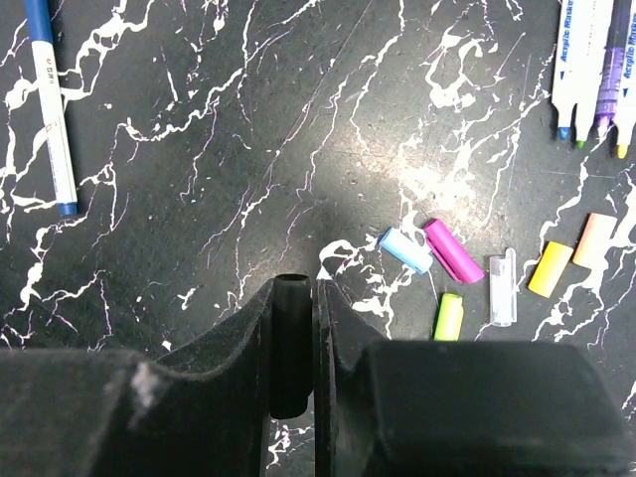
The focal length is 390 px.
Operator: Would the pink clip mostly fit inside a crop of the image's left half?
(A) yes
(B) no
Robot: B
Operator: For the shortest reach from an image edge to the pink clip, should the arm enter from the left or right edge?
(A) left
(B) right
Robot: B
